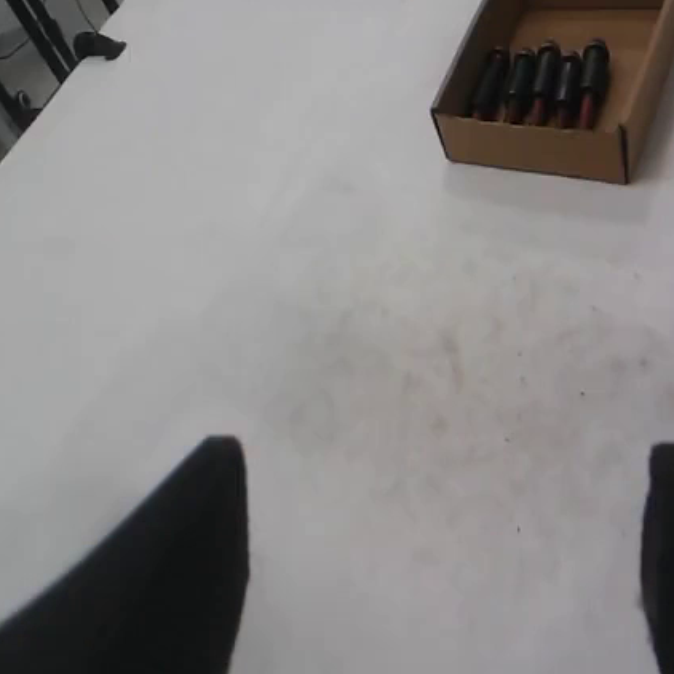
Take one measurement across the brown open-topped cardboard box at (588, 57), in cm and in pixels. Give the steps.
True span ≈ 13.9 cm
Edges: (461, 40), (669, 68)
Span in pixels = √((669 - 461)² + (68 - 40)²) = 210 px
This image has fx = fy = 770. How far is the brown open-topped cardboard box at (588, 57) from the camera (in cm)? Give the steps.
Distance from the camera = focal length · true span / span in pixels = 770 · 13.9 / 210 = 51.0 cm
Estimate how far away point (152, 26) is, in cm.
75.3
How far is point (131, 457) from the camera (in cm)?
43.3
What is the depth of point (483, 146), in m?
0.49
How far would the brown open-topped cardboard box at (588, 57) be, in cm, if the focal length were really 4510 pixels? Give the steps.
Distance from the camera = focal length · true span / span in pixels = 4510 · 13.9 / 210 = 298.5 cm
